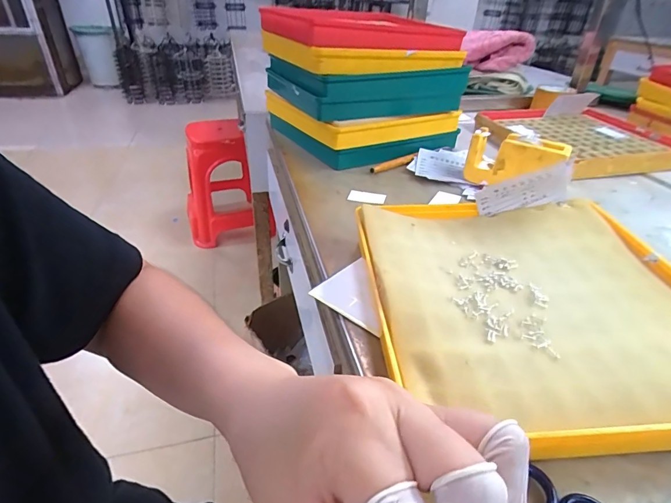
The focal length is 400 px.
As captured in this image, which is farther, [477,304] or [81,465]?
[477,304]

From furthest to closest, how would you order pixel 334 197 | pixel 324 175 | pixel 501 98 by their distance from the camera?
1. pixel 501 98
2. pixel 324 175
3. pixel 334 197

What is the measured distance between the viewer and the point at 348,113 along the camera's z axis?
2.037 feet

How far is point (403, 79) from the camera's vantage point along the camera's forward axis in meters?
0.612

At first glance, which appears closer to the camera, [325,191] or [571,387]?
[571,387]

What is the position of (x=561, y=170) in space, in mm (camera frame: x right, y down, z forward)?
(226, -81, 395)

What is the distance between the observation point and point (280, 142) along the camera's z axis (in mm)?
774

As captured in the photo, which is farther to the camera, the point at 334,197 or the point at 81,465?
the point at 334,197

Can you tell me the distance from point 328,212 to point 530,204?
0.242 m

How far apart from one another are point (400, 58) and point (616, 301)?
1.512 feet

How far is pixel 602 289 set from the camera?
0.342 meters

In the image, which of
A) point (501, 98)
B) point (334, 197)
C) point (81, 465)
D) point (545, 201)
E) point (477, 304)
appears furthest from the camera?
point (501, 98)

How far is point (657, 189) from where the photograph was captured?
627mm

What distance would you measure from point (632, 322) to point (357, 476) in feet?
0.984

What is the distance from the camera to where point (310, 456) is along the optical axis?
0.126 m

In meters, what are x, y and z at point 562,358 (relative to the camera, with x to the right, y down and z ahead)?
(0.165, 0.078, 0.288)

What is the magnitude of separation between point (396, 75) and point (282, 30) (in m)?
0.197

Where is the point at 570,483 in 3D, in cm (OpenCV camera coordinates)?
(14.3, 14.2, 24.2)

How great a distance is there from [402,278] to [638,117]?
0.914 metres

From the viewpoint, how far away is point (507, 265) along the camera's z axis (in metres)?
0.372

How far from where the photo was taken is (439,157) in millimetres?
659

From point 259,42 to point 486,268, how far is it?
0.553 meters

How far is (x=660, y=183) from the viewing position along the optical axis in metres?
0.647
